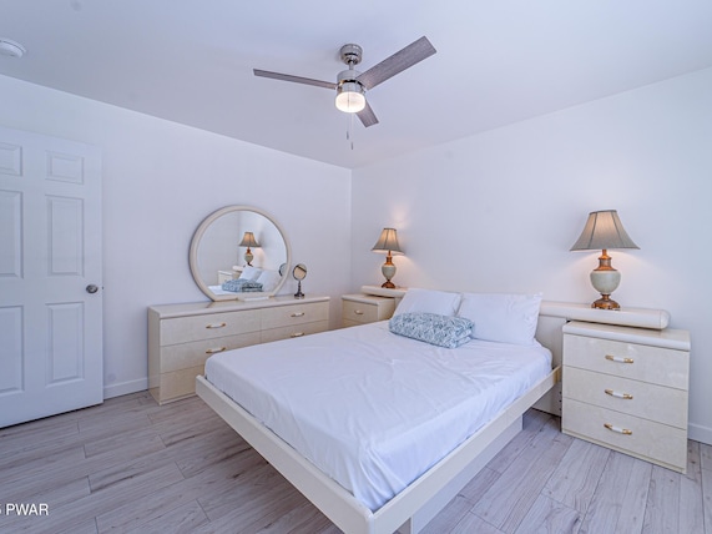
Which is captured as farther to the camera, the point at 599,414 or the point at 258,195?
the point at 258,195

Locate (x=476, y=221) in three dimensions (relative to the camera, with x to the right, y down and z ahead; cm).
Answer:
(121, -46, 323)

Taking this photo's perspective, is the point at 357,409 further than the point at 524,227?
No

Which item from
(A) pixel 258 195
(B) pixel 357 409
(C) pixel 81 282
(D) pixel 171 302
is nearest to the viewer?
(B) pixel 357 409

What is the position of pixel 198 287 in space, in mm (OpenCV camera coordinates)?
(-1581, 208, 3219)

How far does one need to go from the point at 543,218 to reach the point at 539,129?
783 millimetres

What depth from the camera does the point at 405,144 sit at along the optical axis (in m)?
3.47

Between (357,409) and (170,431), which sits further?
(170,431)

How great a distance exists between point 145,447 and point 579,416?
2897mm

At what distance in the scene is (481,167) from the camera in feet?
10.4

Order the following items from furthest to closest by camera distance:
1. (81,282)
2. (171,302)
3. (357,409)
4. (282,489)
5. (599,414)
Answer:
(171,302)
(81,282)
(599,414)
(282,489)
(357,409)

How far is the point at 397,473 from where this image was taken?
117 centimetres

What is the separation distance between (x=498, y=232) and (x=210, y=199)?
2884 millimetres

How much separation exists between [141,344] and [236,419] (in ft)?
5.83

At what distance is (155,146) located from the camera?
9.62 feet

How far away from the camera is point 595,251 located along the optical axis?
2.55 metres

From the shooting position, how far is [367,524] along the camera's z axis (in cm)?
104

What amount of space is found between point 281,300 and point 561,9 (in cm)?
313

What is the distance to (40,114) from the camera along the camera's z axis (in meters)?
2.43

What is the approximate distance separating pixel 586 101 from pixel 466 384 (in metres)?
2.45

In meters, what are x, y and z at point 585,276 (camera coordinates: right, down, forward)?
(1.84, 0.08, 2.59)

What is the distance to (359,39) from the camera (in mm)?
1832

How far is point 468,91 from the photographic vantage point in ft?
7.81
